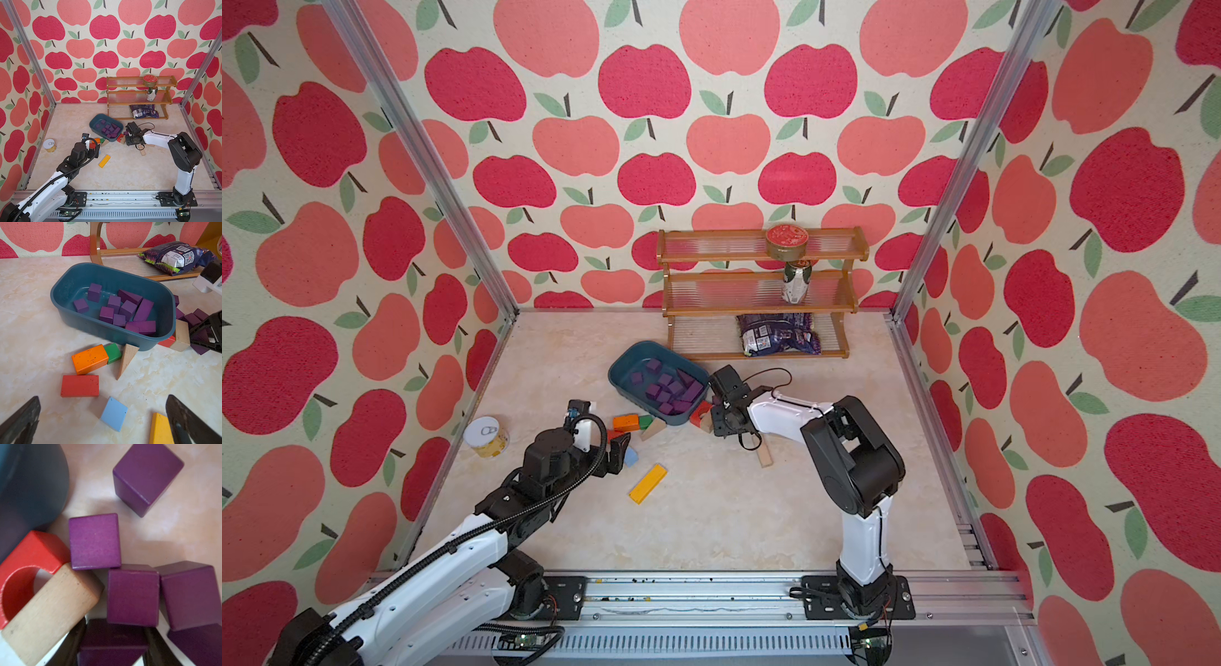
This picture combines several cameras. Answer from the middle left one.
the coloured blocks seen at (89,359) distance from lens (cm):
21.1
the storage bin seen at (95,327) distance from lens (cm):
23.3
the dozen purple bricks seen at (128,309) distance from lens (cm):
28.7
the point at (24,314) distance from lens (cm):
27.1
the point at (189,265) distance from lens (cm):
38.5
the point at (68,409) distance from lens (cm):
19.1
